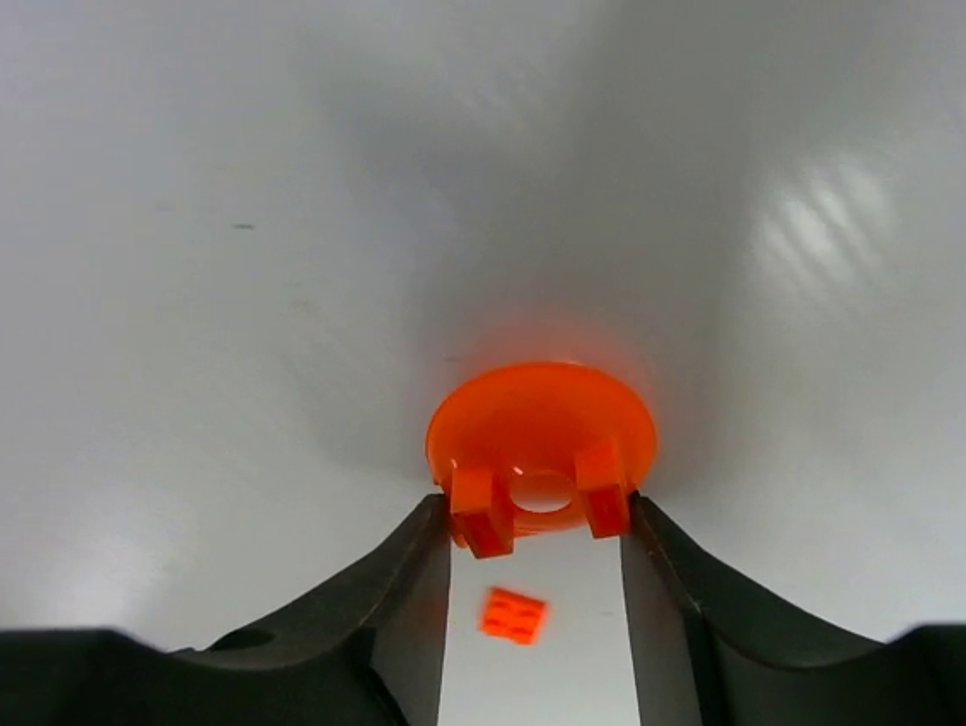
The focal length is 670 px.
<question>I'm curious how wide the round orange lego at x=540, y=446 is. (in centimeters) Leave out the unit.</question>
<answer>4.6</answer>
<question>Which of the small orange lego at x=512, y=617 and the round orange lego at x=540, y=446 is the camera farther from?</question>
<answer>small orange lego</answer>
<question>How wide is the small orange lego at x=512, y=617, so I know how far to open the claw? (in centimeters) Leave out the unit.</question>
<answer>1.5</answer>
